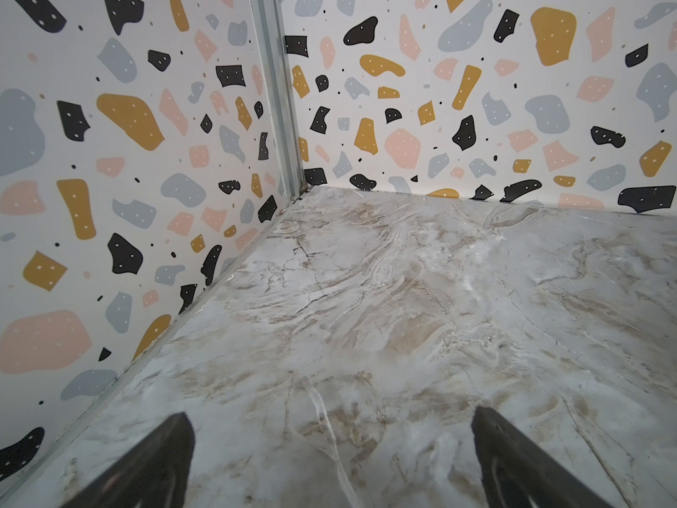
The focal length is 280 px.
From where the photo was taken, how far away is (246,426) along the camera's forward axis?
0.640 ft

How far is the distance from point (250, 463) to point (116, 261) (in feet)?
0.74

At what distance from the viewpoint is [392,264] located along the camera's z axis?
0.33m

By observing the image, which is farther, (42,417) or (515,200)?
(515,200)

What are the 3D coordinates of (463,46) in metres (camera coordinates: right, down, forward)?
(0.160, -0.249, 0.381)

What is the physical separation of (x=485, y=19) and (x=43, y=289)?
0.53 m

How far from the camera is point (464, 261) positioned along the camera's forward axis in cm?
32.1

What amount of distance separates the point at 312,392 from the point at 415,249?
20.2cm

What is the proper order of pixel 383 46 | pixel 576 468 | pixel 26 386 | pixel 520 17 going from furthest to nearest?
pixel 383 46
pixel 520 17
pixel 26 386
pixel 576 468

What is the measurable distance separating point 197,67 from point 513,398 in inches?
17.50

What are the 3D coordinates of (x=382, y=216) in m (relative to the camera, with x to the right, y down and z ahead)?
(0.063, -0.050, 0.415)

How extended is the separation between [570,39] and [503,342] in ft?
1.14

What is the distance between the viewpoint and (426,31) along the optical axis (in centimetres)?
38.5

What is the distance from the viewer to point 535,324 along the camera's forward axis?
0.813 ft

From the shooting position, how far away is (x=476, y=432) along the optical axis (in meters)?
0.09

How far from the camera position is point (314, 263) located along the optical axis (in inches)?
13.37

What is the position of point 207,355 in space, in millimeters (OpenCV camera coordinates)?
(-116, 84, 245)

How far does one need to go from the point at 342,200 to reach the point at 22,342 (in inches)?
15.06

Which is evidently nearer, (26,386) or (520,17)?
(26,386)

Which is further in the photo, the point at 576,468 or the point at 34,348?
the point at 34,348

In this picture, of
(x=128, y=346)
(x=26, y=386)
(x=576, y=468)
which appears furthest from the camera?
(x=128, y=346)

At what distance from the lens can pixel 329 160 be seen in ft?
1.72

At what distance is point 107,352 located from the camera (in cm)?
27.6
